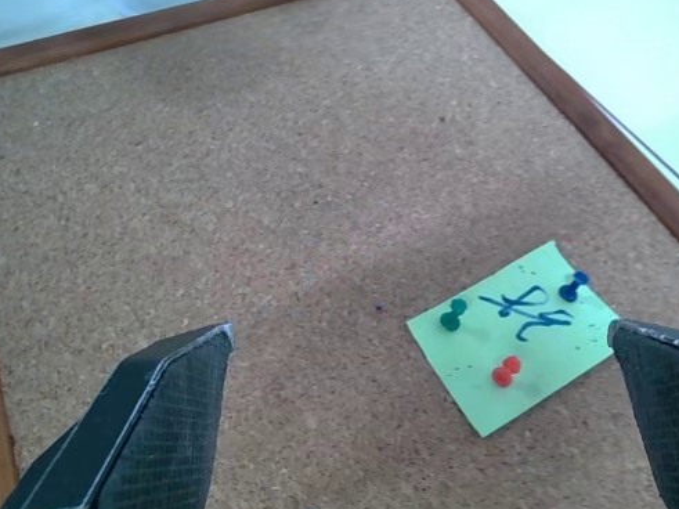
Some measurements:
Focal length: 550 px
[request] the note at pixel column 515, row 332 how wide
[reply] 0.051 m
